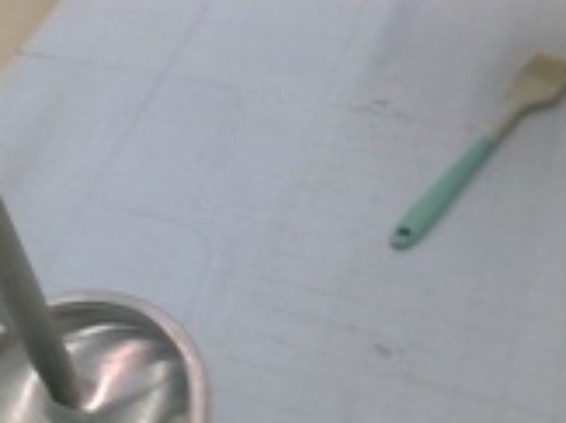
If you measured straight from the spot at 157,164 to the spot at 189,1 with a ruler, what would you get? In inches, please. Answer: 7 inches
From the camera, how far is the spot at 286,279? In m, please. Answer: 0.45 metres
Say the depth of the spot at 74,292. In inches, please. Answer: 17 inches
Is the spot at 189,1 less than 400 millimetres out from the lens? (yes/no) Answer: no
